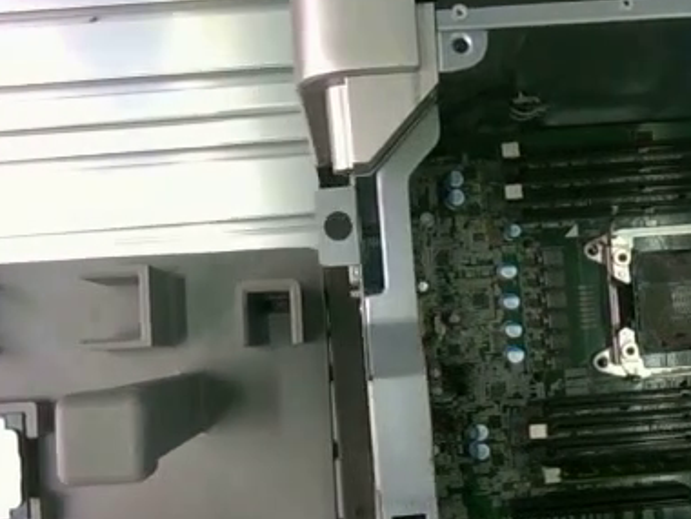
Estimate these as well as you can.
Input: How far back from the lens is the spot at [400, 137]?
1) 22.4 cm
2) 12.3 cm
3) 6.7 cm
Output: 1) 22.4 cm
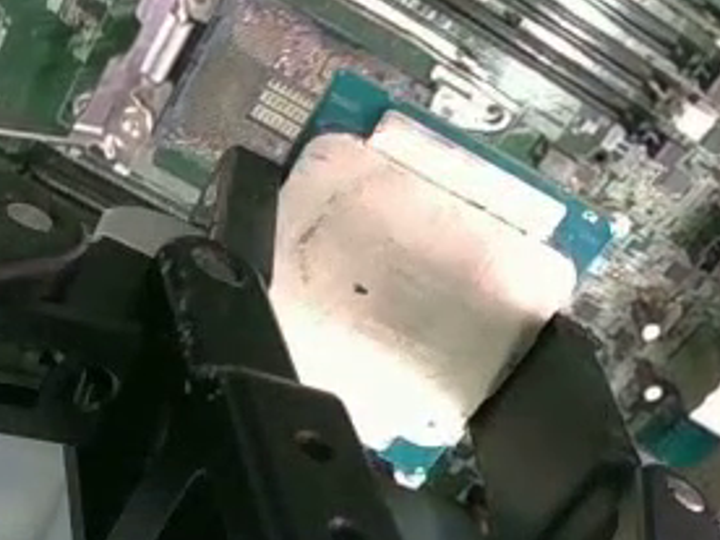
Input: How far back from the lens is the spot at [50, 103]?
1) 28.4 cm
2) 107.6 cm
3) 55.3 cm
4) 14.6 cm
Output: 1) 28.4 cm
